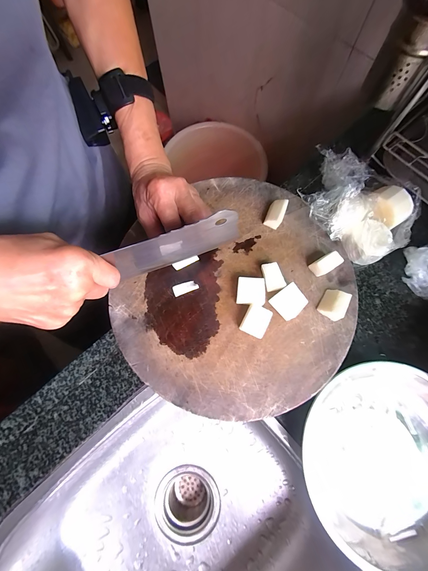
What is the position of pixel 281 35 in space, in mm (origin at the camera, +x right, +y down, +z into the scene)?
(170, -634, 627)

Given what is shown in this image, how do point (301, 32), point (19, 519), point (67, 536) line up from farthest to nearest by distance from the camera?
point (301, 32) > point (67, 536) > point (19, 519)

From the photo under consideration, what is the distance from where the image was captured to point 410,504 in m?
0.28

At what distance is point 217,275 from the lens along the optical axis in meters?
0.32

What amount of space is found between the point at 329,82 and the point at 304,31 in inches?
4.90

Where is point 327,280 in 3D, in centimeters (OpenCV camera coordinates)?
(14.5, -0.7, 31.9)

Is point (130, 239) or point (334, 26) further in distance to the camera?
point (334, 26)

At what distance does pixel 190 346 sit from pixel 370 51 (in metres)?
0.70

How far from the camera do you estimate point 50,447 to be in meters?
0.31

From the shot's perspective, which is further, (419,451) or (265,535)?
(265,535)

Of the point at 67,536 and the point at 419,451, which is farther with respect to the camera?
the point at 67,536

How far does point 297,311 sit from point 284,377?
7.9 centimetres

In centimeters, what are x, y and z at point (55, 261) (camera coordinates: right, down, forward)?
(-12.1, -1.8, 18.9)

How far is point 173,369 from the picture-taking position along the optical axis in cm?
28.8

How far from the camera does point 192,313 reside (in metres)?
0.31

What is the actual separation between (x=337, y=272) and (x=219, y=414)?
0.23 meters

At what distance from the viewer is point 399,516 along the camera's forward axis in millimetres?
281

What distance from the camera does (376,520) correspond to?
0.28 m

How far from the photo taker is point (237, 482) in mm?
428

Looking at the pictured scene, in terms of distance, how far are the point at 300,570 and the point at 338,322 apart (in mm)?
377

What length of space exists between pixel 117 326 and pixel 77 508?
344 millimetres

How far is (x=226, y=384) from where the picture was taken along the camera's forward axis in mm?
285

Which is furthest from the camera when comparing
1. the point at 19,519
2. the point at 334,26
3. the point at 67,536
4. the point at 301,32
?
the point at 301,32
